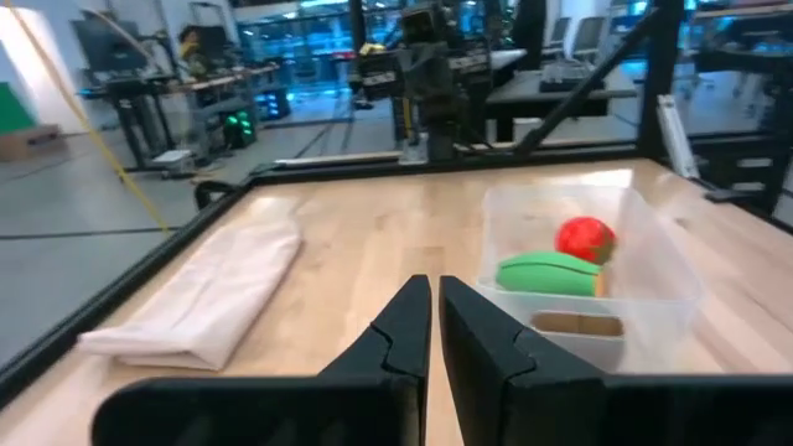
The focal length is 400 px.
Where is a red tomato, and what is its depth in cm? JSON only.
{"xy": [585, 236], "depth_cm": 36.3}
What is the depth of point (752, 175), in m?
0.69
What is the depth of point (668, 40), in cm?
62.0
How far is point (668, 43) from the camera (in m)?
0.62
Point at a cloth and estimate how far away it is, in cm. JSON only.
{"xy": [182, 332], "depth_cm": 34.5}
